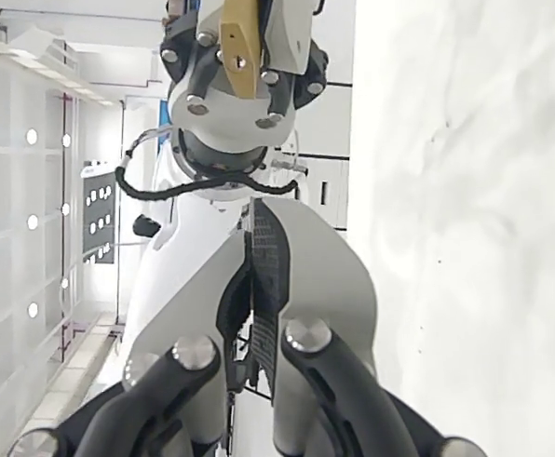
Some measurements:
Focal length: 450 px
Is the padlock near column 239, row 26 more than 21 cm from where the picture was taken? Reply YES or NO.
NO.
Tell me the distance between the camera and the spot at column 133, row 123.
Approximately 573.6 cm.
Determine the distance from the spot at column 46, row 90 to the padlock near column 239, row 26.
Approximately 626.4 cm.
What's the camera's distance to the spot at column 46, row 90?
Approximately 542.0 cm.
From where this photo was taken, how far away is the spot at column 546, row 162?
Approximately 24.3 cm.
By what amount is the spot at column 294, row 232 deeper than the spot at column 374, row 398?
Approximately 3.1 cm.
